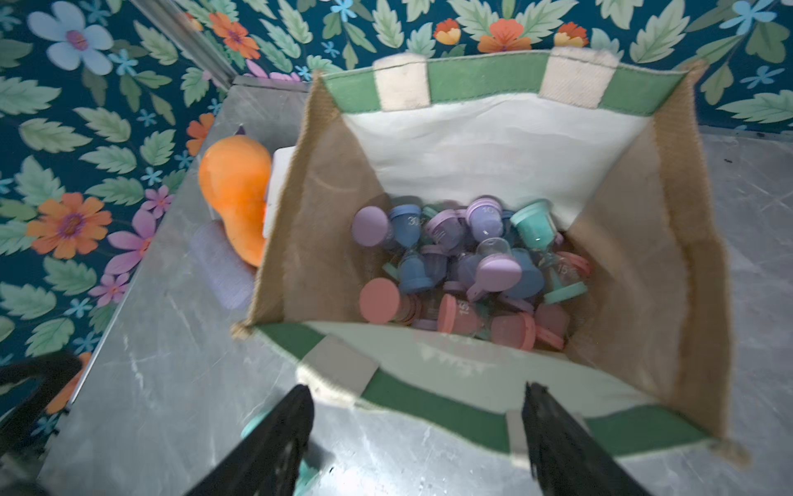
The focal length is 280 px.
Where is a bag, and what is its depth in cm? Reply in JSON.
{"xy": [566, 126], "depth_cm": 20.5}
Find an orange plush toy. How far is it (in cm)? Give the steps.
Position in the image: (235, 162)
Endpoints: (229, 240), (237, 135)
Span in the image = sqrt((237 - 229)^2 + (240 - 135)^2) = 105 px
Real span ≈ 15.4 cm
Depth = focal length * real span / span in the image = 280 * 15.4 / 105 = 41.1 cm
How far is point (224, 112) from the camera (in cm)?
58.7
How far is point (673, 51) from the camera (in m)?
0.309
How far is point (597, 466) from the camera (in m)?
0.065
